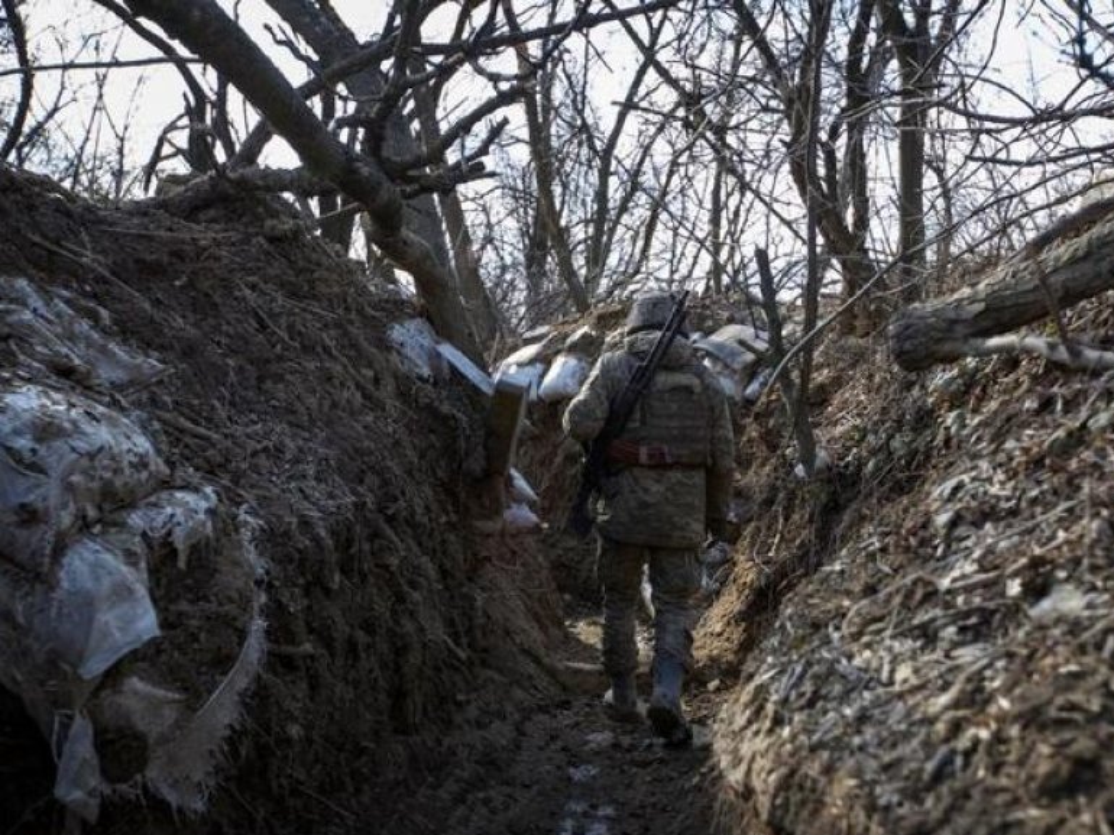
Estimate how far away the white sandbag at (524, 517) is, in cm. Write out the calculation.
Edges: (502, 519), (540, 519)
Physical size ≈ 20.2 cm
Size in the image = 540 − 502 = 38 px
Focal length ≈ 1120 px
Distance from the camera = focal length × physical size ÷ size in the image = 1120 × 20.2 ÷ 38 = 595.4 cm
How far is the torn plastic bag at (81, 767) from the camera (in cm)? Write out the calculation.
Edges: (87, 717), (76, 814)
Physical size ≈ 22.1 cm
Size in the image = √((87 − 76)² + (814 − 717)²) = 98 px
Distance from the camera = focal length × physical size ÷ size in the image = 1120 × 22.1 ÷ 98 = 252.6 cm
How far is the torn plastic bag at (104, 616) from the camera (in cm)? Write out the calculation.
Edges: (70, 545), (141, 647)
Physical size ≈ 30.0 cm
Size in the image = √((141 − 70)² + (647 − 545)²) = 124 px
Distance from the camera = focal length × physical size ÷ size in the image = 1120 × 30.0 ÷ 124 = 271.0 cm
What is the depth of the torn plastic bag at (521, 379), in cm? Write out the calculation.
Edges: (494, 375), (542, 375)
Physical size ≈ 37.2 cm
Size in the image = 542 − 494 = 48 px
Distance from the camera = focal length × physical size ÷ size in the image = 1120 × 37.2 ÷ 48 = 868.0 cm
